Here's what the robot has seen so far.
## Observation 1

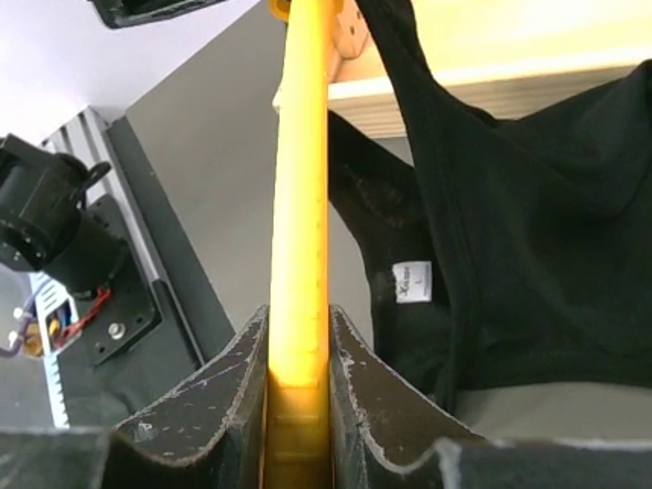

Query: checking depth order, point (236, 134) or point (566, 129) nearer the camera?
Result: point (566, 129)
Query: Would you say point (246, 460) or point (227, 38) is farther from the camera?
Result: point (227, 38)
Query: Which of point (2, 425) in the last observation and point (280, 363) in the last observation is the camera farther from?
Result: point (2, 425) in the last observation
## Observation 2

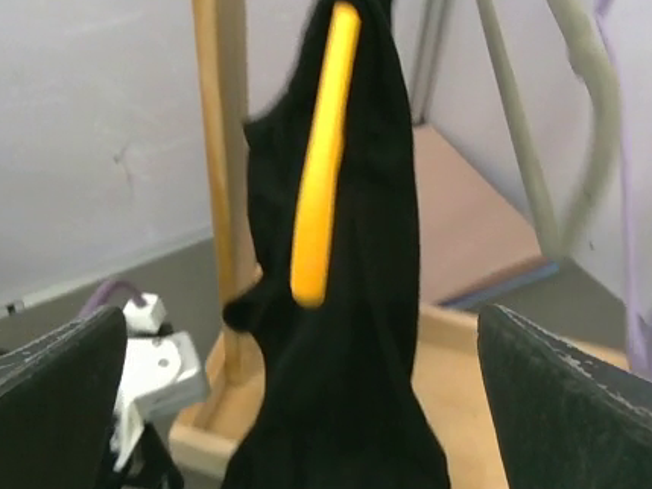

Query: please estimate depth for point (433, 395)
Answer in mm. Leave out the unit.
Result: 648
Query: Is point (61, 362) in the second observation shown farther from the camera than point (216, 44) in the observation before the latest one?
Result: nope
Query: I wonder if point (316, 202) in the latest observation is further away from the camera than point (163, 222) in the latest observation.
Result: nope
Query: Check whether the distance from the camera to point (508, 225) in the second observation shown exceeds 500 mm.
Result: yep
